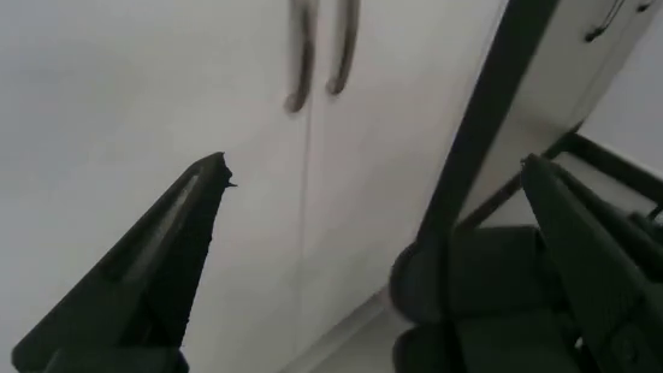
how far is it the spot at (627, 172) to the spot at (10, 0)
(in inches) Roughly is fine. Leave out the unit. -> 53
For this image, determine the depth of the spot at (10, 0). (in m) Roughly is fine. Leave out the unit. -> 0.18
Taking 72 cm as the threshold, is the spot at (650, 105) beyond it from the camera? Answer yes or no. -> Yes
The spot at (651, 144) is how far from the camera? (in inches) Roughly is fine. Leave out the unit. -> 40
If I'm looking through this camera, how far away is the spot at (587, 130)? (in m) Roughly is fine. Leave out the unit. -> 1.14
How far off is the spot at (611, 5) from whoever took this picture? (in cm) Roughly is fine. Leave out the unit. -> 68
